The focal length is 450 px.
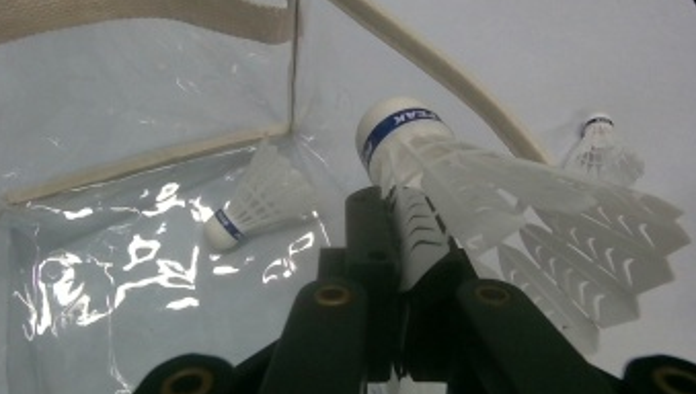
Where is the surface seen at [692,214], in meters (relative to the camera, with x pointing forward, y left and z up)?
(0.454, -0.351, -0.018)

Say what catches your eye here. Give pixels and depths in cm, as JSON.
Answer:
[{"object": "bag", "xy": [257, 202], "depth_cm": 29.7}, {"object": "shuttlecock", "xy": [442, 175], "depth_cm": 12.5}]

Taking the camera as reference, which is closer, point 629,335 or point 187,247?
point 187,247

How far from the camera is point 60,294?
284 millimetres

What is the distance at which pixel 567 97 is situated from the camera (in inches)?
17.79

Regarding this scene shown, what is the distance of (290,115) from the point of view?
0.360m

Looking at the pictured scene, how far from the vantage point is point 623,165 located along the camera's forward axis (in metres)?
0.411

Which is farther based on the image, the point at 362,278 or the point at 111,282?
the point at 111,282

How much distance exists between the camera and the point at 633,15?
514 millimetres

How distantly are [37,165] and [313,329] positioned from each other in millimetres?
313

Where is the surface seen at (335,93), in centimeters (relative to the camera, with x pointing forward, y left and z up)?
(37.9, 1.1, 8.8)

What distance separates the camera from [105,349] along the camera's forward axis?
283 mm

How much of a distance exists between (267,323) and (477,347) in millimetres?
271

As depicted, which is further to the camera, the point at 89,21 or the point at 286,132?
the point at 286,132

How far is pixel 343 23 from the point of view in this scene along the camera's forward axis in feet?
1.312

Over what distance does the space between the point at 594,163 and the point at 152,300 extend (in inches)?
15.84

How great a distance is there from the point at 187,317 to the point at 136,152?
0.123m

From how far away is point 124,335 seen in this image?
0.944ft
